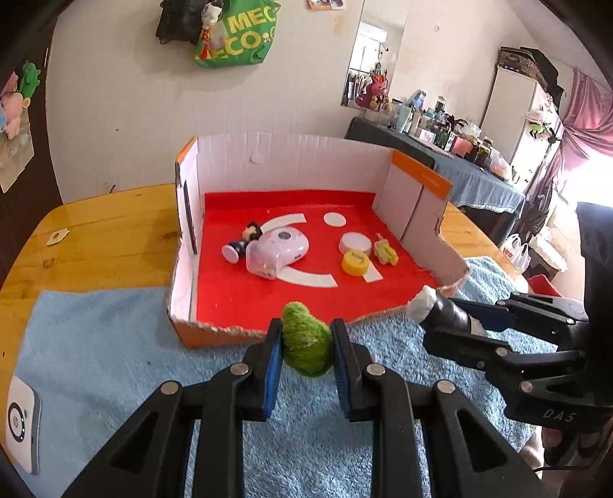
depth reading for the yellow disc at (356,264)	24.5cm
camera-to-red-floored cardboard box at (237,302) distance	20.0cm
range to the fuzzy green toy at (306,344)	10.0cm
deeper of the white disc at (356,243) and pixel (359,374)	the white disc at (356,243)
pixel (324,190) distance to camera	33.0cm
